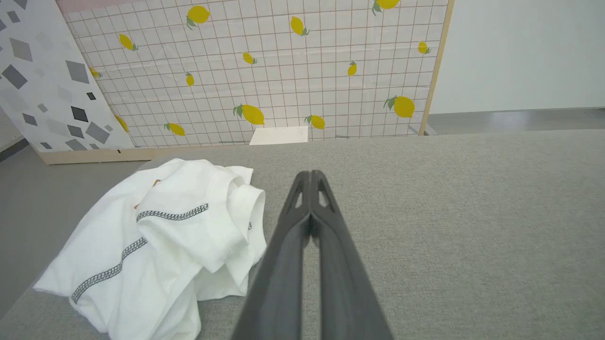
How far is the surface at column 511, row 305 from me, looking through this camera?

about 7.3 in

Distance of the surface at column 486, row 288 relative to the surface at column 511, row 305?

about 0.8 in

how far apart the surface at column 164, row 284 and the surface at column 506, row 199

about 14.6 in

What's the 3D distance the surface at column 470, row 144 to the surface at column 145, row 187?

about 18.9 in

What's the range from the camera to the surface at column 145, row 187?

about 9.9 in

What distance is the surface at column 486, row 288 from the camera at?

about 7.8 in

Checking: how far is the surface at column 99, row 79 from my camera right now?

about 34.0 in

